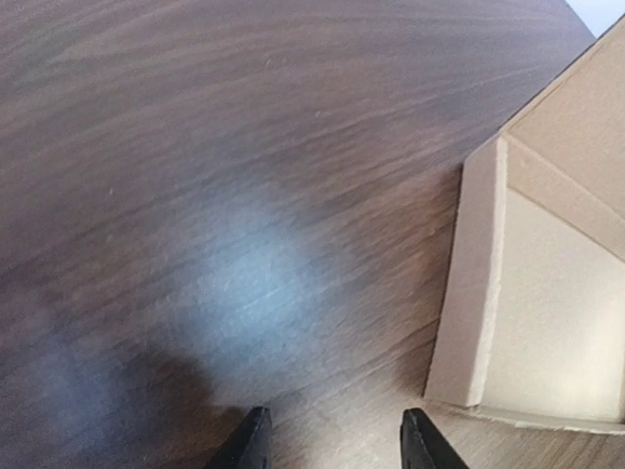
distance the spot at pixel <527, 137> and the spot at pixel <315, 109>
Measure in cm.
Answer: 10.7 cm
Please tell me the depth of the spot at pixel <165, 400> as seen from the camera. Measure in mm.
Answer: 120 mm
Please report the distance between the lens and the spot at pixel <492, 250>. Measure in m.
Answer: 0.139 m
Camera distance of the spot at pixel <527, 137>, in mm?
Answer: 154 mm
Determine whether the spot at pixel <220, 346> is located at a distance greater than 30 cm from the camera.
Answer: No
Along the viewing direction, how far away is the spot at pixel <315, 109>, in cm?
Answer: 17.1 cm
